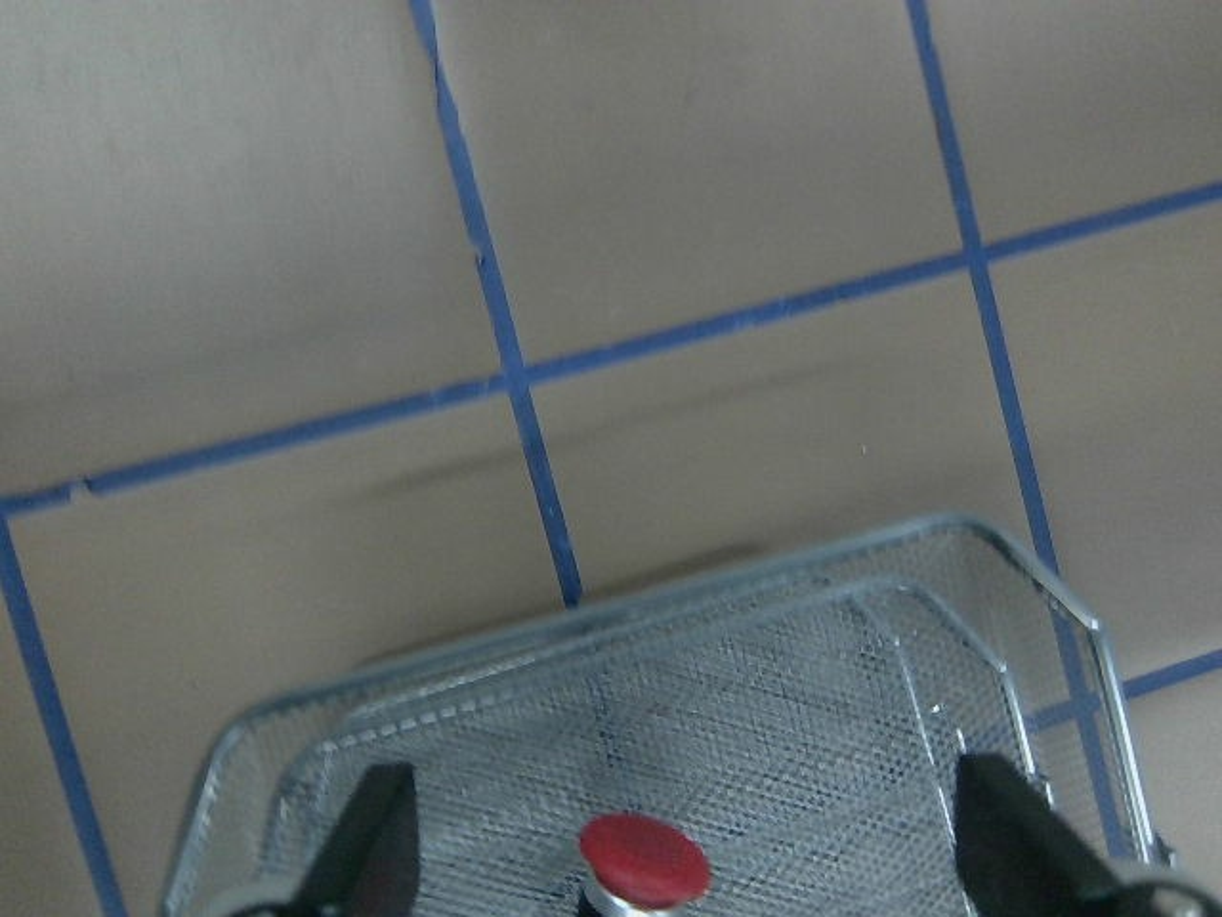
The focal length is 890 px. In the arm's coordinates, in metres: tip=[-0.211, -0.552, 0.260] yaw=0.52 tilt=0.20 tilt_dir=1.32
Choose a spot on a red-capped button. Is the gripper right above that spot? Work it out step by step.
Red-capped button: at (642, 858)
Going straight down, the gripper lands at: (565, 600)
Error right in the image ≈ 0.018 m
Error up in the image ≈ -0.078 m
Image right, in the arm's axes = (cos(yaw), sin(yaw)) = (cos(0.52), sin(0.52)) = (0.868, 0.497)
Image up, in the arm's axes = (-sin(yaw), cos(yaw)) = (-0.497, 0.868)
Move = error right × image right + error up × image up = 0.018 × (0.868, 0.497) + (-0.078) × (-0.497, 0.868) = (0.054, -0.059) m
Target = tip + move = (-0.211, -0.552) + (0.054, -0.059) = (-0.157, -0.611) m
Distance to move = √(0.054² + (-0.059)²) = 0.080 m
Lined up (within 0.02 m)? 0.080 ≥ 0.02, so no
